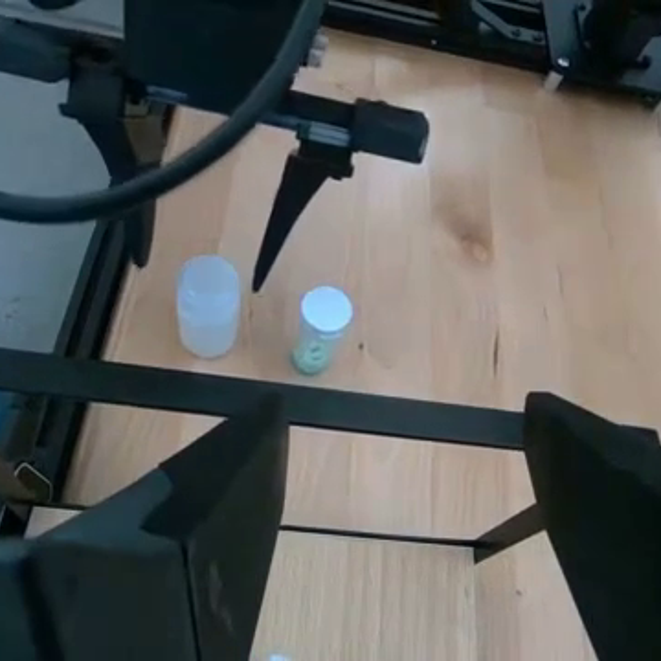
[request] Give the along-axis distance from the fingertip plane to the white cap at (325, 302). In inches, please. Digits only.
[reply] 7.7
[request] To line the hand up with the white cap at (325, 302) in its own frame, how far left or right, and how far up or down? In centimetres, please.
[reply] 1.9 to the left; 3.9 down
